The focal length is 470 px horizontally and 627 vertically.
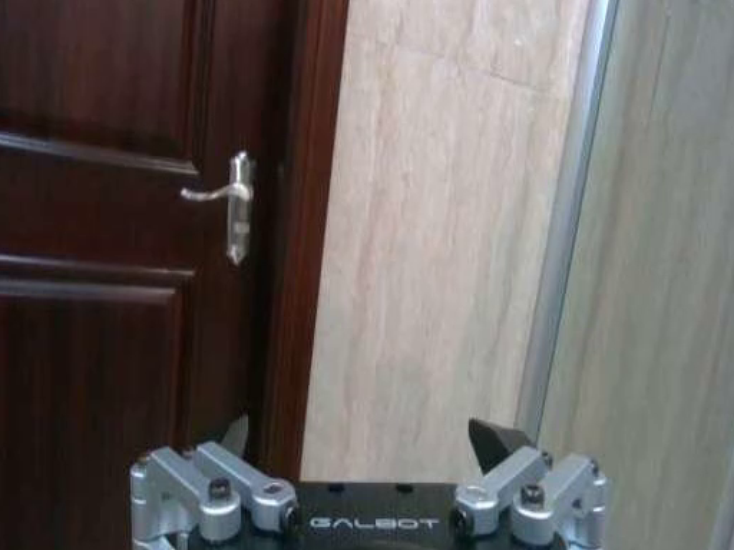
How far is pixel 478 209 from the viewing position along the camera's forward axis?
96.1cm

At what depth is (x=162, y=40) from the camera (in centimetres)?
74.9

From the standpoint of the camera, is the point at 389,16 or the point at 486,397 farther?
the point at 486,397

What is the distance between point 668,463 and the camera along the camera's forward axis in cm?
82.1

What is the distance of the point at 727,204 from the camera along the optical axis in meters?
0.775

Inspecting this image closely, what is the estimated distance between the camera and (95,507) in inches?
33.49

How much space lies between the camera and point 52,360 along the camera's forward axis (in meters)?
0.772

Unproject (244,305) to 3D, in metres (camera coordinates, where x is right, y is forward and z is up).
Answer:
(-0.236, 0.889, -0.044)

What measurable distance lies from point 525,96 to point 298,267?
0.531 meters

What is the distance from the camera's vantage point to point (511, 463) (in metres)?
0.166

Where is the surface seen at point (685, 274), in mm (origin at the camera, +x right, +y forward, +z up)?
(531, 819, 1)

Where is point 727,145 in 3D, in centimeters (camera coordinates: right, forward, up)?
(56.8, 78.2, 15.4)

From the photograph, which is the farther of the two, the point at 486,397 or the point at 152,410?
the point at 486,397

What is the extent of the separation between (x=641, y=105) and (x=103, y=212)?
976mm

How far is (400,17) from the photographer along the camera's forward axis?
833 millimetres

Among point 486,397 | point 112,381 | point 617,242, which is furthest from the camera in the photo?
point 486,397

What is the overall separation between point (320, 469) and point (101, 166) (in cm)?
56.8

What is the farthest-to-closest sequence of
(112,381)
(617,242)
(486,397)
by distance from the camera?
1. (486,397)
2. (617,242)
3. (112,381)

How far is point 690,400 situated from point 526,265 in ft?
1.123

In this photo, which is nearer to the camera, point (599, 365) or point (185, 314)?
point (185, 314)

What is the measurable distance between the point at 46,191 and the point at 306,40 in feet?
1.488

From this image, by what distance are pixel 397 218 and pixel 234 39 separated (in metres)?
0.376

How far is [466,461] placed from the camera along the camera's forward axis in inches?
41.63
